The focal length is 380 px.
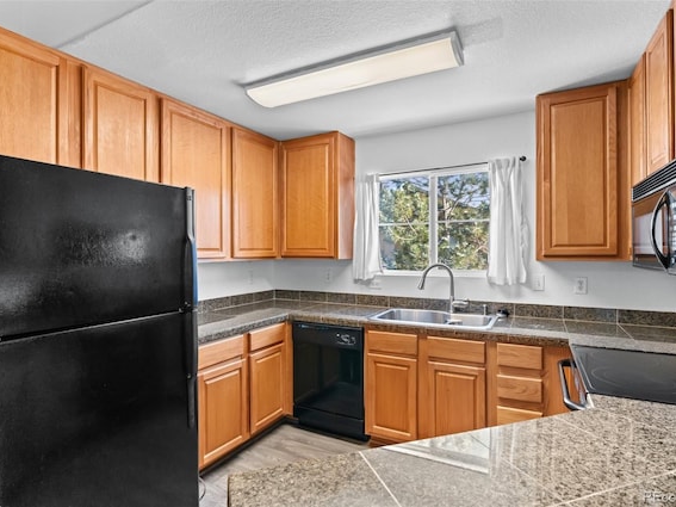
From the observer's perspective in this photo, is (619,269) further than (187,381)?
Yes

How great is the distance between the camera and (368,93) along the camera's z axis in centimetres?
232

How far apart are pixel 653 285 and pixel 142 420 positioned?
9.51 feet

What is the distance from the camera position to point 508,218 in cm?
271

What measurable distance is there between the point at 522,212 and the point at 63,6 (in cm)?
277

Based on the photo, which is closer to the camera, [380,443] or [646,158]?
[646,158]

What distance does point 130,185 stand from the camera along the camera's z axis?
60.1 inches

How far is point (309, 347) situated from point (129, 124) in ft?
6.04

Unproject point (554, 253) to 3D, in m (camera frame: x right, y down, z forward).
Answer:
(1.34, 0.00, 2.32)

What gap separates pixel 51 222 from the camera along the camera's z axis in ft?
4.09

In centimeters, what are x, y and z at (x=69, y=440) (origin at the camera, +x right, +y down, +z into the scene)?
(-91, 64, 129)

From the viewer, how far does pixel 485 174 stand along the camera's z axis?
287 cm

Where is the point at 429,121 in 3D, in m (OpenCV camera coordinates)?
(0.69, -1.00, 2.83)

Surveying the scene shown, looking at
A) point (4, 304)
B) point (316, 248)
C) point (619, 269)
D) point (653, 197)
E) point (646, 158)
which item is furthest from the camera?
point (316, 248)

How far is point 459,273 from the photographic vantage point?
292 cm

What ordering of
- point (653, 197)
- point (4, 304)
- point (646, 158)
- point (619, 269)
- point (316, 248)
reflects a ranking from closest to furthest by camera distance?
point (4, 304)
point (653, 197)
point (646, 158)
point (619, 269)
point (316, 248)

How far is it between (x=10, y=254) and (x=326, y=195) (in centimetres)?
223

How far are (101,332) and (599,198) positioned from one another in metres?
2.60

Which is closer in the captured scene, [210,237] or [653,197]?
[653,197]

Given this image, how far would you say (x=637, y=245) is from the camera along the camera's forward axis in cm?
181

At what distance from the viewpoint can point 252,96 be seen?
2.24 meters

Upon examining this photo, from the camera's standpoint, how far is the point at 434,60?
5.89 feet

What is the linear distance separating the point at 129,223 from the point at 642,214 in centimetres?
221
